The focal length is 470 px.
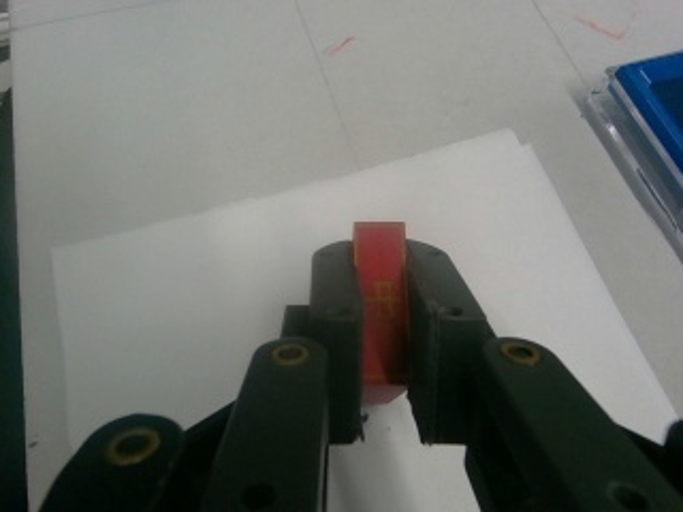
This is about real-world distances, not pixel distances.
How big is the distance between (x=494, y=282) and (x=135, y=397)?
0.105 m

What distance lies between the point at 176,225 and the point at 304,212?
0.039m

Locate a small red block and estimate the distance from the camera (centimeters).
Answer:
(378, 293), 9.5 centimeters

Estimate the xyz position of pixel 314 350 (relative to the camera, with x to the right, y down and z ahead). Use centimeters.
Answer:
(-0.4, 1.5, 7.3)

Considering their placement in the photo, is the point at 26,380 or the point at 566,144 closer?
the point at 26,380

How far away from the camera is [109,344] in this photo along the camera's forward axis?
0.415 ft

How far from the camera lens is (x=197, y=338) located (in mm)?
128

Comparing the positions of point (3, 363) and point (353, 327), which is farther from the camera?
point (3, 363)

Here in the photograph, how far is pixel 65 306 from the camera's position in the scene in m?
0.130

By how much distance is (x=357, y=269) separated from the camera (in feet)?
0.317

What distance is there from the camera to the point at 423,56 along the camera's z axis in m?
0.172

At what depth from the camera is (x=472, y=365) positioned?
74 millimetres

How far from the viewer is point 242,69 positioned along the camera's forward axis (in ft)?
0.547

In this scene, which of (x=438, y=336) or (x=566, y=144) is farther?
(x=566, y=144)

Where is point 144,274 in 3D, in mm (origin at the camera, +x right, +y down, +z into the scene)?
(-58, 5, 135)

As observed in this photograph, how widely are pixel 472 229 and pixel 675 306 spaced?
6.3cm

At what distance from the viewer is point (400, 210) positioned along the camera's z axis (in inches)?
5.74

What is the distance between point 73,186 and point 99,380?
64mm
